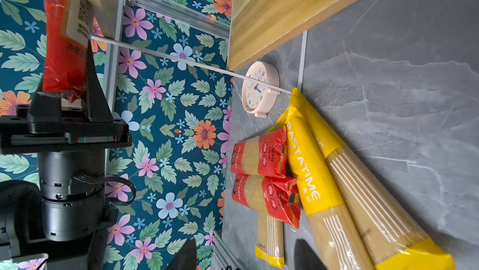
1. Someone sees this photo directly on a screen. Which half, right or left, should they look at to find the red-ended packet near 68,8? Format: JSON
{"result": "left"}
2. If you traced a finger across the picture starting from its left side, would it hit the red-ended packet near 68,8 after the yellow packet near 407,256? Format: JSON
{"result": "no"}
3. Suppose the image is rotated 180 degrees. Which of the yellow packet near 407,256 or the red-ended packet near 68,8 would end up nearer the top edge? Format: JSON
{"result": "the yellow packet"}
